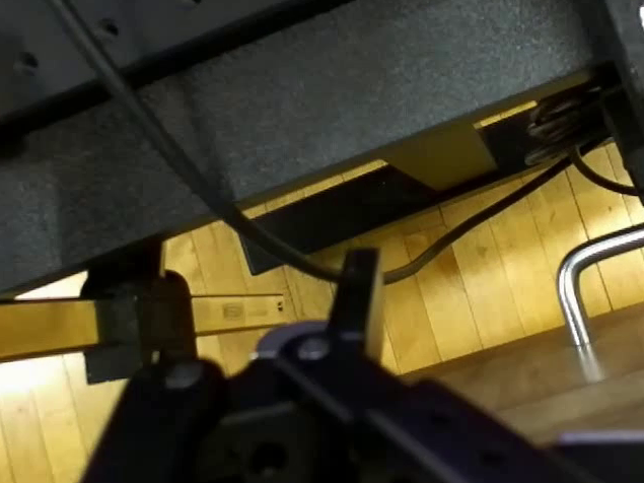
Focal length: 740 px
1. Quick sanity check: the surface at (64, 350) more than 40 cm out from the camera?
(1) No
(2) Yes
1
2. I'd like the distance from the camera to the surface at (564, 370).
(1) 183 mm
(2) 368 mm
1
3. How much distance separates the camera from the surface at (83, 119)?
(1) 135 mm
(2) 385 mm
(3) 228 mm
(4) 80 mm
3
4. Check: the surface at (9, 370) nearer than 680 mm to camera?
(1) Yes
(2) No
2
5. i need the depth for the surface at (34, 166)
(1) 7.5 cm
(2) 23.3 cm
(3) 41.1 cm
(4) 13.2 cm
2
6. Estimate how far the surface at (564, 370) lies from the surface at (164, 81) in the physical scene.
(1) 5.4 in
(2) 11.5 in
1
